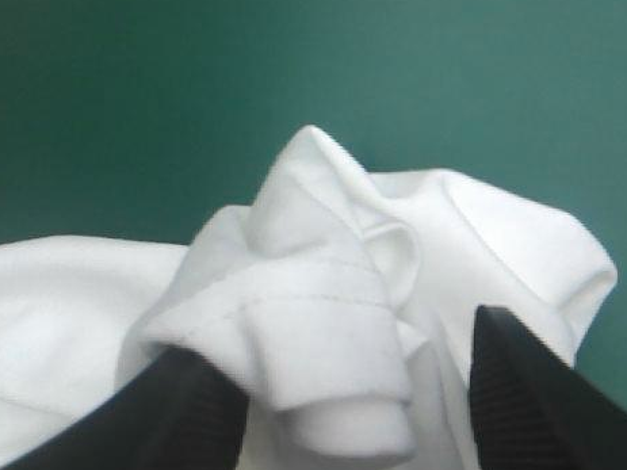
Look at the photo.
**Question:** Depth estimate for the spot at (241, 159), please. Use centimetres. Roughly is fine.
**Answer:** 21 centimetres.

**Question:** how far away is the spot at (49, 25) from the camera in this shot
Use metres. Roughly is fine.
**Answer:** 0.22 metres.

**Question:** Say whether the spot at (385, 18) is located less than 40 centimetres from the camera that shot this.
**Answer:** Yes.

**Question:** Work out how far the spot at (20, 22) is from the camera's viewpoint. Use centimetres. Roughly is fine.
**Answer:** 22 centimetres.

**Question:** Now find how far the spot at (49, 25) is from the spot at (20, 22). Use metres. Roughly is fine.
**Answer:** 0.01 metres.

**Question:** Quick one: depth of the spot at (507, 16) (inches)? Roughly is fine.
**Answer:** 8 inches.

